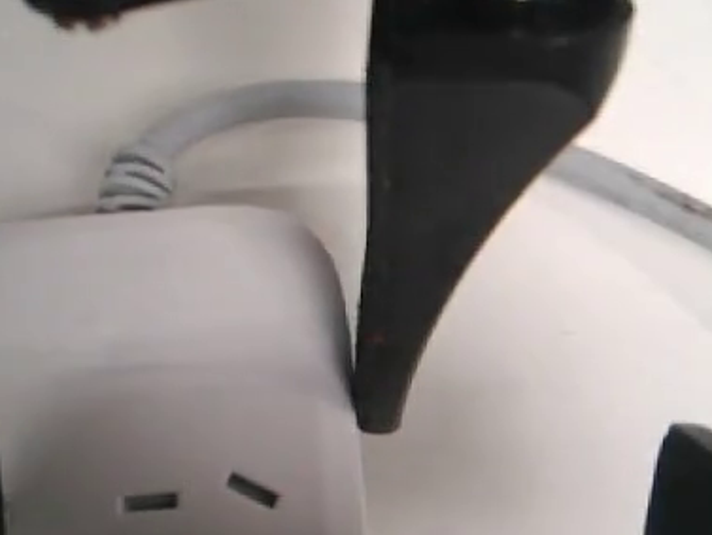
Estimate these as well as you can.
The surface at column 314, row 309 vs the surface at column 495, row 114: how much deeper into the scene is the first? 1.8 inches
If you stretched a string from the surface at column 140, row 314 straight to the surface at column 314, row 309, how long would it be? 1.0 inches
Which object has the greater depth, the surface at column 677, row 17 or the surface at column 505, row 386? the surface at column 677, row 17
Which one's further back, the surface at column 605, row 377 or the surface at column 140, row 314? the surface at column 605, row 377
